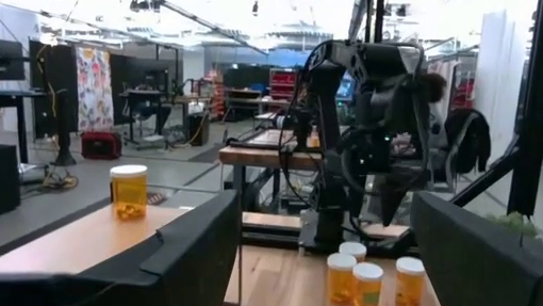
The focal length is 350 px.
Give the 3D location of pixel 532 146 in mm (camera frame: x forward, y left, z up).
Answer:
(601, -490, 12)

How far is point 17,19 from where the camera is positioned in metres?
4.893

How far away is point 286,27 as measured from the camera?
16.991ft

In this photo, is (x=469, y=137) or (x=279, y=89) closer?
(x=469, y=137)

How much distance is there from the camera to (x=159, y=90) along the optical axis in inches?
209.11

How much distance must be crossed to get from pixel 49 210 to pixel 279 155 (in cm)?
249.0

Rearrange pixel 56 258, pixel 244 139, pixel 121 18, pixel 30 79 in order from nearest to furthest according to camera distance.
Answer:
pixel 56 258, pixel 244 139, pixel 30 79, pixel 121 18

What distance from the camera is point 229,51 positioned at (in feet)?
17.730

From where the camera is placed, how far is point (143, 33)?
5.377 meters

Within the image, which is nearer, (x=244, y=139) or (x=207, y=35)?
(x=244, y=139)

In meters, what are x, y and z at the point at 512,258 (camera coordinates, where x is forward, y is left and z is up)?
(0.061, -0.045, -0.020)

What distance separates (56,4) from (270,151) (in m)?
4.952

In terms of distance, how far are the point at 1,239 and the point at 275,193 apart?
78.01 inches

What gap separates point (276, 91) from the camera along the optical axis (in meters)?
4.805

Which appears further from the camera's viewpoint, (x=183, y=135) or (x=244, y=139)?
(x=183, y=135)

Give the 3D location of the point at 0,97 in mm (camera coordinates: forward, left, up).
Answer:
(3520, 2601, 536)

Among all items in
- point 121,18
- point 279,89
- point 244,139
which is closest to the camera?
point 244,139

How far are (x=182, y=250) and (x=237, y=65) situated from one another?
17.893 feet

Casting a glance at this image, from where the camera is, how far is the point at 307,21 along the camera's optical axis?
513.9 centimetres

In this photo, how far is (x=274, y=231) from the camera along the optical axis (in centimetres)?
77.2

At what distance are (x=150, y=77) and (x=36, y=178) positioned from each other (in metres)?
2.208

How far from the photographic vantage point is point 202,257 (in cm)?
7.6

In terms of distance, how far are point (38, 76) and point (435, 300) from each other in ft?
15.196
